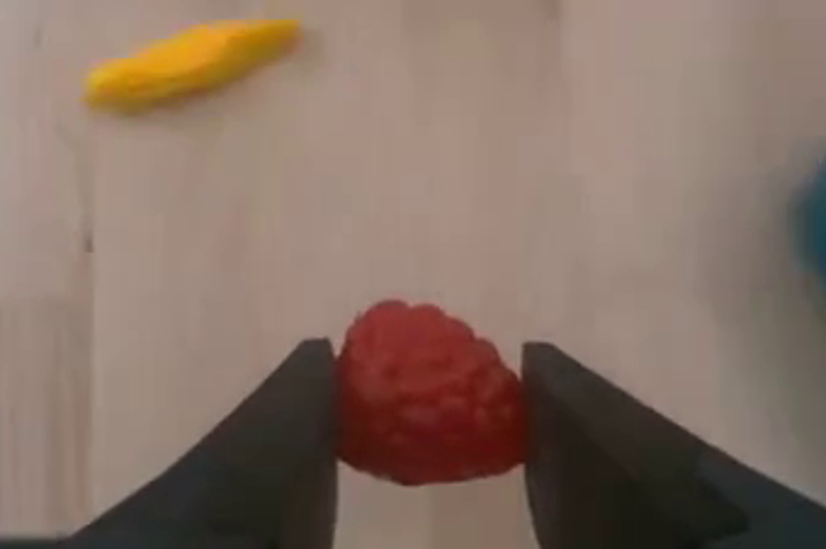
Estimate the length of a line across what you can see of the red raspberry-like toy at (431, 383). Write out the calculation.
Physical span ≈ 2.4 cm
Edges: (431, 304), (431, 484)
Span in pixels = 484 − 304 = 180 px
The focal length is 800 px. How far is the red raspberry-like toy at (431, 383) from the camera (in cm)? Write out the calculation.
Depth = focal length × physical span / span in pixels = 800 × 2.4 / 180 = 10.7 cm
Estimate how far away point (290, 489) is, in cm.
6.5
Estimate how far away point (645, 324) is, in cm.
21.2
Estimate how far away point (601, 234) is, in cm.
21.8
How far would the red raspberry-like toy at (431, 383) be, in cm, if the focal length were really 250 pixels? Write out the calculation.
Depth = focal length × physical span / span in pixels = 250 × 2.4 / 180 = 3.3 cm
